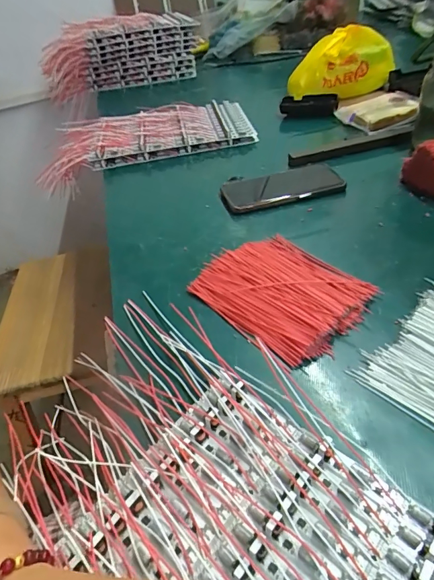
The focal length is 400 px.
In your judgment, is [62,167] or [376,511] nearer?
[376,511]

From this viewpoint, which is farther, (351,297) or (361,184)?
(361,184)

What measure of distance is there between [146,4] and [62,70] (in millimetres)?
393

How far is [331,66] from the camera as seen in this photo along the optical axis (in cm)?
75.0

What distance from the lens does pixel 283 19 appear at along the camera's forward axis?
102.9cm

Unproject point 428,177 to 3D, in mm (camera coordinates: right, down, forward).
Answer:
(268, -142, 503)

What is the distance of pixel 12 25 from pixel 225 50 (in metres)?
0.58

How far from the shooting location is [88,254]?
87.3 centimetres

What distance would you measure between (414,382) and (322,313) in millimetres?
91

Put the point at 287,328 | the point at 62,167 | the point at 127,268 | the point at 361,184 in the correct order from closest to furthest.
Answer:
the point at 287,328
the point at 127,268
the point at 361,184
the point at 62,167

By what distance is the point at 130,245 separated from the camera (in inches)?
19.73

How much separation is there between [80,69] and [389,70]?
77.6 centimetres

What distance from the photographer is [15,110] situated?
1.25m

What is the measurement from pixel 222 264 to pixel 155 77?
34.54 inches

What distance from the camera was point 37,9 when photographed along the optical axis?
1006mm

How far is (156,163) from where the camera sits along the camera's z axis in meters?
0.71

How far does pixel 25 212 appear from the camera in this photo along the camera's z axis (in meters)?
1.49

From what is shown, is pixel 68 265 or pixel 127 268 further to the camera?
pixel 68 265

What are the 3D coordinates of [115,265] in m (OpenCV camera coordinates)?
(-0.119, -0.029, 0.468)

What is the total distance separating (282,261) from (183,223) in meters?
0.18

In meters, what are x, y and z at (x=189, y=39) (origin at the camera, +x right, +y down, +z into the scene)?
(-0.075, -0.677, 1.077)

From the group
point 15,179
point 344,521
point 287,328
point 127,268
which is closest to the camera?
point 344,521

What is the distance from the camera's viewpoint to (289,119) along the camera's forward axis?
0.77 meters
